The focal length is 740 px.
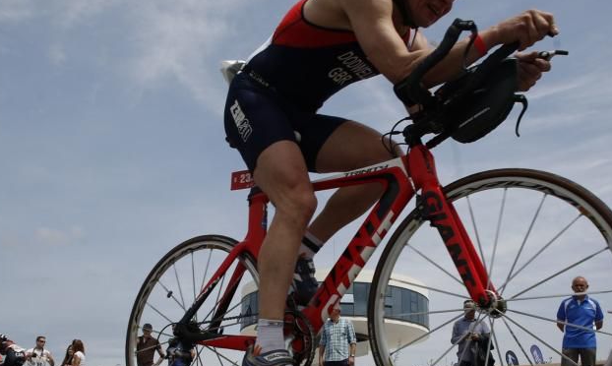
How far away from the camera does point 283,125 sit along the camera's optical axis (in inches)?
132

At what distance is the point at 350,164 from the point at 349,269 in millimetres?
555

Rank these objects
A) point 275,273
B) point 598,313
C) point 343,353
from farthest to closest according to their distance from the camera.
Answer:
point 343,353, point 275,273, point 598,313

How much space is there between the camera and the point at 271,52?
11.4 feet

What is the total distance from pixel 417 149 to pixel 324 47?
625 millimetres

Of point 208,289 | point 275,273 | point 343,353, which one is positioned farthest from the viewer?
point 343,353

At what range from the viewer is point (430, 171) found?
3.09m

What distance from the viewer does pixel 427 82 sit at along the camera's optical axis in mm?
2895

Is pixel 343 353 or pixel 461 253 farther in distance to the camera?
pixel 343 353

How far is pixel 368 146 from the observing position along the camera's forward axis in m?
3.50

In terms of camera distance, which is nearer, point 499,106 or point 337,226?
point 499,106

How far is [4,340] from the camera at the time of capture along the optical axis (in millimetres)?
14596

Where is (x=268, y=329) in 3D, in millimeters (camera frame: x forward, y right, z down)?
(3067, -160, 616)

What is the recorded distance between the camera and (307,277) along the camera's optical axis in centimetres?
342

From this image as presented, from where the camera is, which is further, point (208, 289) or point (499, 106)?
point (208, 289)

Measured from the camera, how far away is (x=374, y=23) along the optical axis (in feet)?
9.69

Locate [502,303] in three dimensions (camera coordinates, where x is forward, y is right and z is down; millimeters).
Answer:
(2789, 740, 456)

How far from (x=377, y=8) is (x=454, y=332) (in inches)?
53.0

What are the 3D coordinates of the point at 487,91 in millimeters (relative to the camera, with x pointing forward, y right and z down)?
(2875, 693, -350)

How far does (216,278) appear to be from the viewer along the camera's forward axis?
385cm

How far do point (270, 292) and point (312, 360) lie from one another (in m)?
0.41

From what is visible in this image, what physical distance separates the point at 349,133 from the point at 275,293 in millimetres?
899

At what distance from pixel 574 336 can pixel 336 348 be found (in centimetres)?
791
